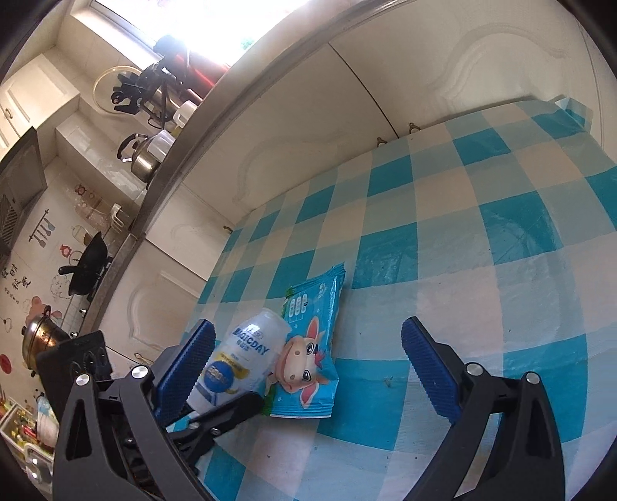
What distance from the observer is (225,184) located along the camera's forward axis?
43.4 cm

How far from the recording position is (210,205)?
494 mm

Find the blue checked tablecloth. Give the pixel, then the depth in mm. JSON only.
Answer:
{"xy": [481, 269], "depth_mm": 123}

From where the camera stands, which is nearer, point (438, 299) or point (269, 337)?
point (438, 299)

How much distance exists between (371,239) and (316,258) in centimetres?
6.2

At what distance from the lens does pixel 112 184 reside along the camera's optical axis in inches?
31.95

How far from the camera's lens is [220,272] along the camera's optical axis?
1.308ft

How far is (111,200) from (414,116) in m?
1.356

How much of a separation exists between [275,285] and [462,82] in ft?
1.138

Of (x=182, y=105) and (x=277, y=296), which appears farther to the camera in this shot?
(x=182, y=105)

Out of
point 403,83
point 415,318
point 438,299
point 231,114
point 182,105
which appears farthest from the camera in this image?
point 182,105

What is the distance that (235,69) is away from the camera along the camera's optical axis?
223 mm

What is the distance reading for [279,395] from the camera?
14.8 cm

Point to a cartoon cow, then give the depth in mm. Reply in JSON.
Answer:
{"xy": [312, 343], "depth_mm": 157}

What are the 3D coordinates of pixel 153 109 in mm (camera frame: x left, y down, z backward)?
(585, -545, -615)

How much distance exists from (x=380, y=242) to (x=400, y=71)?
0.220 meters

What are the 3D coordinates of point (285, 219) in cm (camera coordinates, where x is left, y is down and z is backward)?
(3.7, -5.3, -34.9)

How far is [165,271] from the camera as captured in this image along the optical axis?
2.459 feet

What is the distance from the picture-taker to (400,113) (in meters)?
0.258
